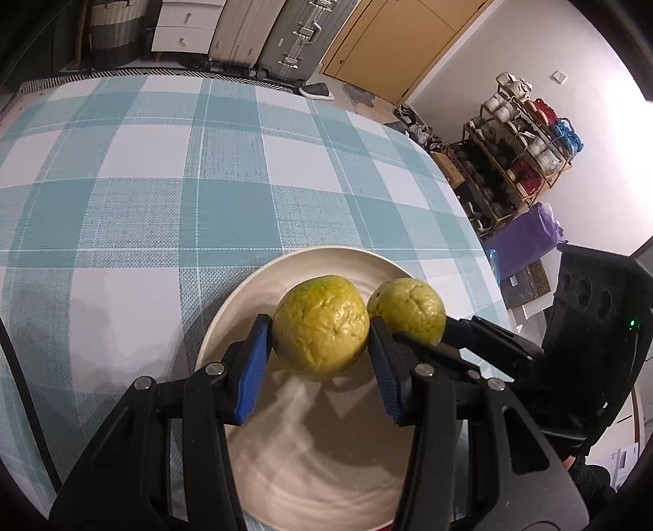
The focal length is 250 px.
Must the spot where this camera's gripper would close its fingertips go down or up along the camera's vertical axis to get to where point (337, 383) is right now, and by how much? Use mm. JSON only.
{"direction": "down", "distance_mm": 46}

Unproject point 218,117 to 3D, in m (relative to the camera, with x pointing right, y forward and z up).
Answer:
(-0.104, 0.216, 0.143)

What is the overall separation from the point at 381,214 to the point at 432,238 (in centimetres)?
8.4

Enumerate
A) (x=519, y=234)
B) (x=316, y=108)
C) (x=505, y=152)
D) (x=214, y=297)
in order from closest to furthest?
(x=214, y=297) → (x=316, y=108) → (x=519, y=234) → (x=505, y=152)

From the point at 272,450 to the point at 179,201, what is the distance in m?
0.17

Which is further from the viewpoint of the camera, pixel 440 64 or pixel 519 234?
pixel 440 64

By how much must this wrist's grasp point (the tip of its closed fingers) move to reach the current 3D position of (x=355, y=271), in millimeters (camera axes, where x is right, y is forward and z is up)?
(25, 46, 24)

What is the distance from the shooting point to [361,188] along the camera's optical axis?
0.868 feet

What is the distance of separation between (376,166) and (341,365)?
0.891ft

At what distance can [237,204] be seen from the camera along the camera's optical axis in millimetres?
180

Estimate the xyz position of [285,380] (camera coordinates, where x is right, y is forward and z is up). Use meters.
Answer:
(-0.020, 0.132, -0.071)

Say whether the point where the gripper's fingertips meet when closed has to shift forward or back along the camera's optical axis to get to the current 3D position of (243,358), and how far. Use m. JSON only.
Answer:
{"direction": "back", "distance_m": 0.050}

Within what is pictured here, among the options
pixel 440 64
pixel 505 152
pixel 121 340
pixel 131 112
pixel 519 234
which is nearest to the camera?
pixel 121 340

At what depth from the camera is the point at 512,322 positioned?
1267 millimetres

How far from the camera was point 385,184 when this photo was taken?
11.62 inches

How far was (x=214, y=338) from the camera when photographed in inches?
4.21

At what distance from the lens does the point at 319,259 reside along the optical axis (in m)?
0.16

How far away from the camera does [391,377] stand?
0.248 ft

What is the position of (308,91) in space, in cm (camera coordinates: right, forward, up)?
(-7.2, 130.4, 101.0)

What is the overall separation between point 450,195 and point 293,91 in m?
1.32

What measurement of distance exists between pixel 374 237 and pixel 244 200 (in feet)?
0.40

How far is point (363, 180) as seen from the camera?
274 mm

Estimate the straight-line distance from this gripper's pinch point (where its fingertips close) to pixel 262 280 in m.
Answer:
0.04

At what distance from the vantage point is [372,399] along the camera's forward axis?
15.1 centimetres

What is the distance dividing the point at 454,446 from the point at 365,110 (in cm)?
201.5

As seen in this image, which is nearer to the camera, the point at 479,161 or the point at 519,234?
the point at 519,234
